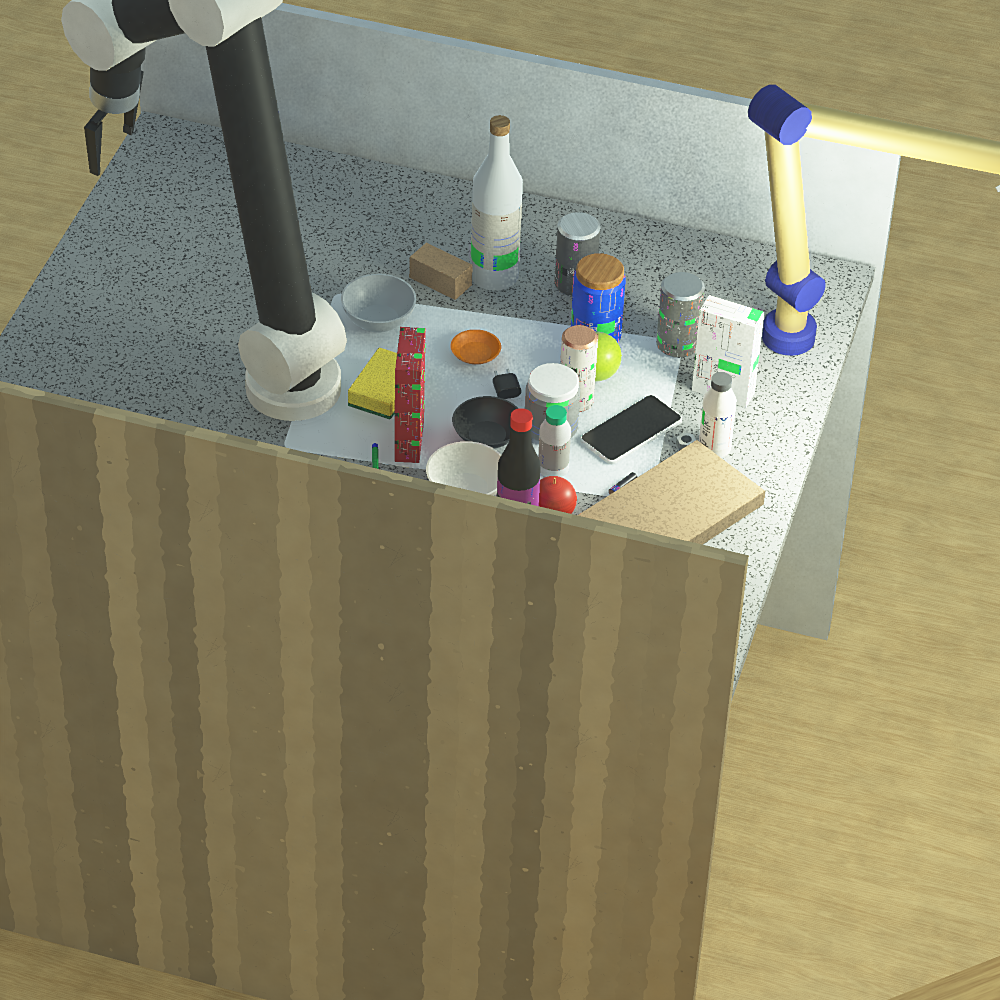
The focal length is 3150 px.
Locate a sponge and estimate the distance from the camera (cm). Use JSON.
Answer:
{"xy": [375, 385], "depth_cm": 469.6}

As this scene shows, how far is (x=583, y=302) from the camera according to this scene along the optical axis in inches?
186.86

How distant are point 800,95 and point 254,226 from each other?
249.6cm

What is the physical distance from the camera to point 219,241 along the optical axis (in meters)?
4.972

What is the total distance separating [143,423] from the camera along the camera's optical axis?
4.190 meters

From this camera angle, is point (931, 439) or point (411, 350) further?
point (931, 439)

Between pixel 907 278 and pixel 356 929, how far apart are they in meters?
2.132

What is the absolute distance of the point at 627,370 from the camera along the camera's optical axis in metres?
4.782

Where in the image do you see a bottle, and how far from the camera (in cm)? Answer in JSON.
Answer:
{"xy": [496, 213], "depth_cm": 479.9}

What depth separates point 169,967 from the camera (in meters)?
5.026

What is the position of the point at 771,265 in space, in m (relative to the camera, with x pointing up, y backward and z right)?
(0.354, -4.758, 0.410)

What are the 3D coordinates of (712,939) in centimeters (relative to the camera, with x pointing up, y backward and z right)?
(-71.4, -511.9, 34.5)

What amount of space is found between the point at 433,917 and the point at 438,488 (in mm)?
888

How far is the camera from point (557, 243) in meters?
4.853

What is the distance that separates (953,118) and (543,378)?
234.7cm

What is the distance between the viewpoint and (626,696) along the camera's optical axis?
4.269m

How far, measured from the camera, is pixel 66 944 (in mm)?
5068

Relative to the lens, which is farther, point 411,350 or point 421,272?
point 421,272

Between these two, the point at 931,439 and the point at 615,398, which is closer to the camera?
the point at 615,398
